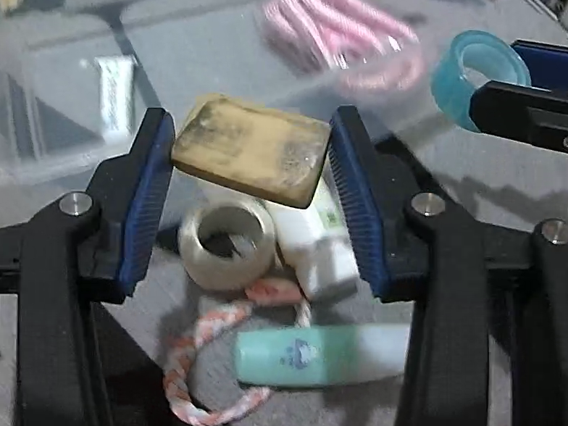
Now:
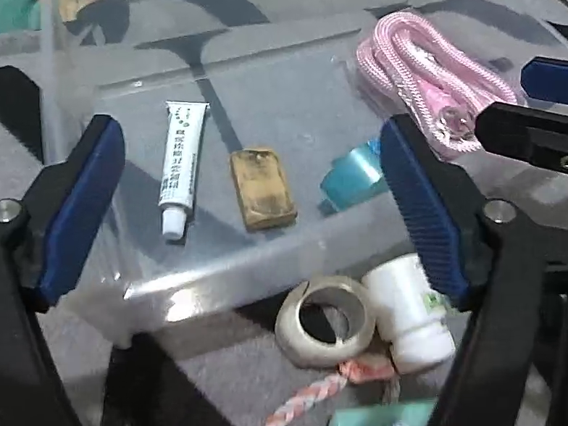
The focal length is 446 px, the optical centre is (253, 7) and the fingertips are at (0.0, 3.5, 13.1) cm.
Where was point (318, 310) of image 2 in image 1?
[224, 237]
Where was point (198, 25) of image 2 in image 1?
out of view
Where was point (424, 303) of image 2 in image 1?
[322, 222]
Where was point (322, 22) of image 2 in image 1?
out of view
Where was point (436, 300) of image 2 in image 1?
[334, 217]
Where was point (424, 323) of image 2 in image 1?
[325, 241]
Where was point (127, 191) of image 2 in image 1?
[45, 127]
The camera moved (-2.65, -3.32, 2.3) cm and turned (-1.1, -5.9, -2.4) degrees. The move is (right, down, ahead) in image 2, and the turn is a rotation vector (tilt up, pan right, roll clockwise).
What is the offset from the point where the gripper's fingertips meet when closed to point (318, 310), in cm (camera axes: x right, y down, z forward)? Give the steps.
In image 1: (224, 237)
Lens distortion: too large to triangulate
Estimated depth ≈ 16.0 cm
Right of the camera ≈ 2.8 cm
Down from the camera ≈ 13.2 cm
From the fingertips = (right, down, depth) - fingertips = (2.8, 13.2, 16.0) - (0.0, 3.5, 13.1) = (2.8, 9.7, 2.9) cm
Between the fingers? no
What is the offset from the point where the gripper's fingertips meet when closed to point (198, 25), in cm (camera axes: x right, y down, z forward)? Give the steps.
In image 1: out of view, so can't triangulate
Estimated depth ≈ 26.8 cm
Right of the camera = (x - centre x) * depth / focal length = (198 - 253) * 26.8 / 446 = -3.3 cm
Down from the camera = (y - centre y) * depth / focal length = (25 - 7) * 26.8 / 446 = 1.1 cm
From the fingertips = (right, down, depth) - fingertips = (-3.3, 1.1, 26.8) - (0.0, 3.5, 13.1) = (-3.3, -2.4, 13.7) cm
Between the fingers? no
